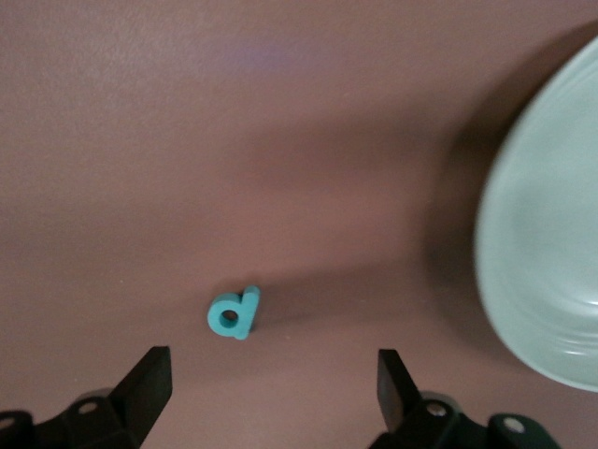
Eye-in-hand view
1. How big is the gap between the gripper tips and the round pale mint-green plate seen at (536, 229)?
14.5 cm
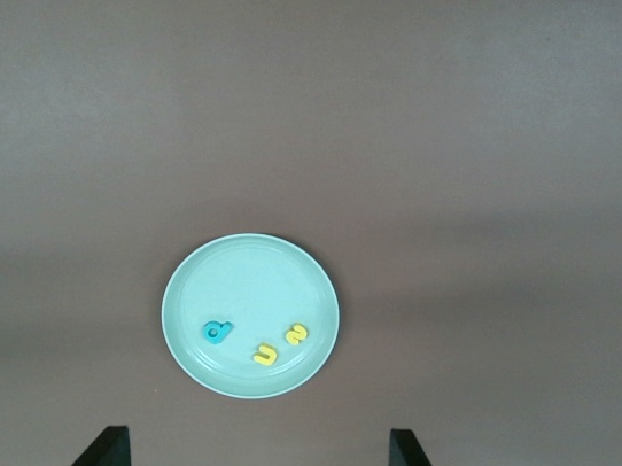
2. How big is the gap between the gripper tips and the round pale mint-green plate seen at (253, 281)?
34.9 cm
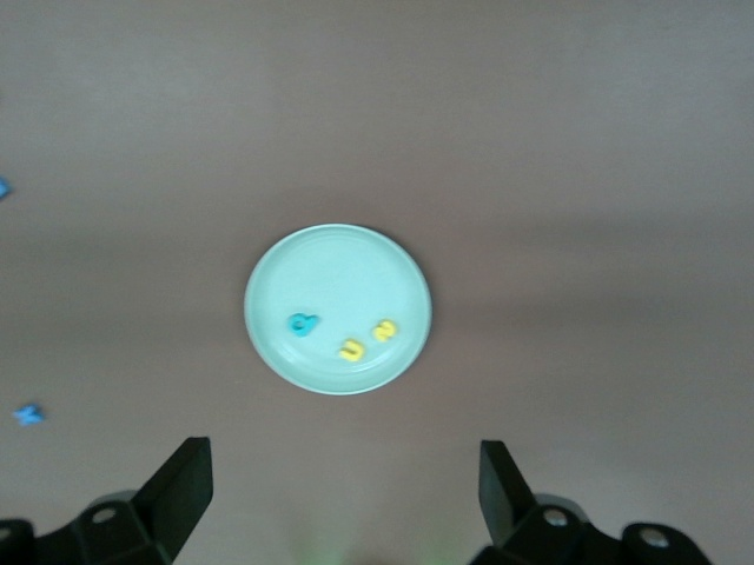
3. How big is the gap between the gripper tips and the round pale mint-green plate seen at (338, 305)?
35.3 cm
